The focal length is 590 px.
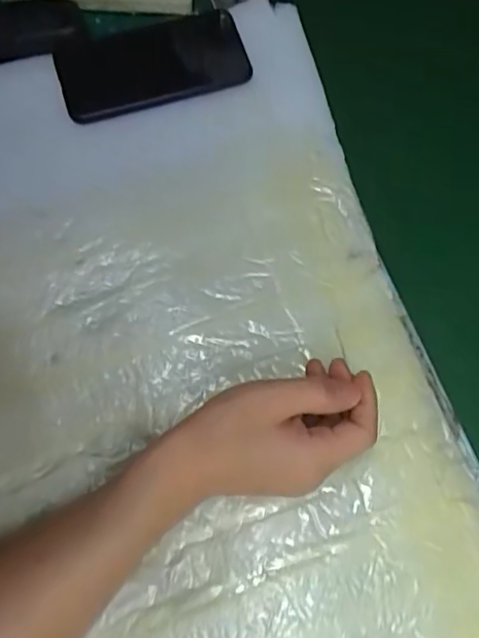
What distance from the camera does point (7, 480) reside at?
0.423 metres

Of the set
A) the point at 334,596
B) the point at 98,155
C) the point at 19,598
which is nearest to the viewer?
the point at 19,598

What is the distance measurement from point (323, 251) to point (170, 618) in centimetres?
27.6

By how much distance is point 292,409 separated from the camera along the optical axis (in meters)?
0.353

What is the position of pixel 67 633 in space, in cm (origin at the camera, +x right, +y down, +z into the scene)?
(-9.4, 17.2, 34.5)

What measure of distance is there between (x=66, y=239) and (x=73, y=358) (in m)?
0.096

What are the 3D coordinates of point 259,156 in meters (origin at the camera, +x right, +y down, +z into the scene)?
(0.016, -0.136, 0.490)

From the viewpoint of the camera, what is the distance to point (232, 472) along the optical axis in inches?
13.98

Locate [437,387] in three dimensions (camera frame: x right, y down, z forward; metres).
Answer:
(0.148, 0.051, 0.441)

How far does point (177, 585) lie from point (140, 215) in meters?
0.268

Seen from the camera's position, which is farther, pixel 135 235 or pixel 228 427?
pixel 135 235

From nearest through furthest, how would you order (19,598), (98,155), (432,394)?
(19,598), (432,394), (98,155)

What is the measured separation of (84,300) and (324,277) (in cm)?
18.2

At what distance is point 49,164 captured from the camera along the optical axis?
1.598ft

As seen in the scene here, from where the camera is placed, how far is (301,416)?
36.1 cm

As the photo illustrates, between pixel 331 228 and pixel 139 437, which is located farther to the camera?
pixel 331 228

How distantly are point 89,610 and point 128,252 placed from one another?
0.243 metres

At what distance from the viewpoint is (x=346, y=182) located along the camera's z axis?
472mm

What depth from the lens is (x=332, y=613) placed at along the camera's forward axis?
0.392m

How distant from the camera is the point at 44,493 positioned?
1.381 ft

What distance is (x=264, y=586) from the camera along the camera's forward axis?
1.306 ft

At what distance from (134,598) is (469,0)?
754 millimetres
